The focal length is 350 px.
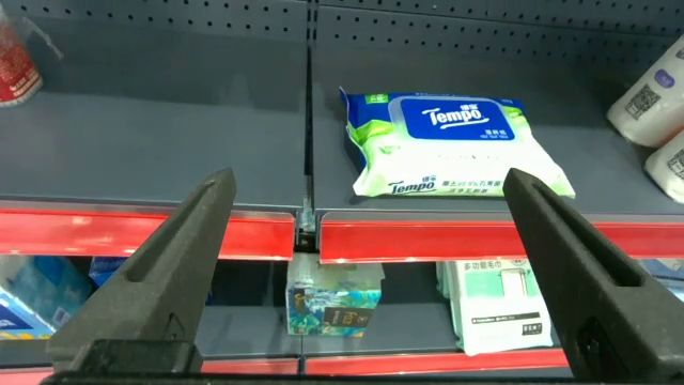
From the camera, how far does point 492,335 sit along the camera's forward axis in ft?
2.031

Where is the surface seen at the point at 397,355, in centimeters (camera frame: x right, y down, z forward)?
(10.1, 29.4, 61.9)

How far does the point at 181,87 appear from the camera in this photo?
1.252 ft

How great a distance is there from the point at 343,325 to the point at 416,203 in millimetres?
352

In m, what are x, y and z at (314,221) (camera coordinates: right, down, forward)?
(-0.022, 0.026, 0.297)

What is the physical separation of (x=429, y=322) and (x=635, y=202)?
415mm

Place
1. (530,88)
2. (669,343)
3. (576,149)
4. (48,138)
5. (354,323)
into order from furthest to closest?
(354,323), (530,88), (576,149), (48,138), (669,343)

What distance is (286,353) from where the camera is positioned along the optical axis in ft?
1.988

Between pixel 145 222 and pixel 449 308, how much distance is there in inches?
22.85

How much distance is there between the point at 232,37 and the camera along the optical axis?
0.466 meters

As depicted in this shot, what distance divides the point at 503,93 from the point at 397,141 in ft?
0.809

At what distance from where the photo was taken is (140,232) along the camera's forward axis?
0.279m

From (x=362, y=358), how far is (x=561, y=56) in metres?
0.584

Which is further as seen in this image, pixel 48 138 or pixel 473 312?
pixel 473 312

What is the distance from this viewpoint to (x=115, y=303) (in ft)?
0.227

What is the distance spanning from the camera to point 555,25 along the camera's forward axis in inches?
18.88

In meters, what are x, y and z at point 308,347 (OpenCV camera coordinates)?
(-0.057, 0.276, 0.614)

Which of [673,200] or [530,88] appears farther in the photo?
[530,88]

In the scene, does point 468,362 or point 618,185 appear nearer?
point 618,185

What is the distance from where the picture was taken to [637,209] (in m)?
0.334

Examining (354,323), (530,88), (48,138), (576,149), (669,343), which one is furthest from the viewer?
(354,323)

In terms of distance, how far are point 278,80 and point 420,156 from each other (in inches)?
8.48

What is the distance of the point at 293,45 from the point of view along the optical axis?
473 mm
